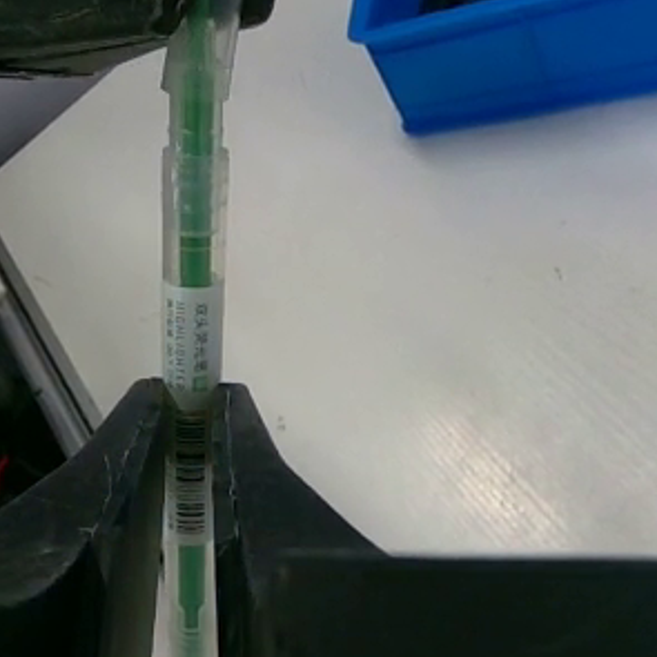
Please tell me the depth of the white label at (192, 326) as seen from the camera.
5.2 inches
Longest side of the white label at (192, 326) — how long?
0.6 inches
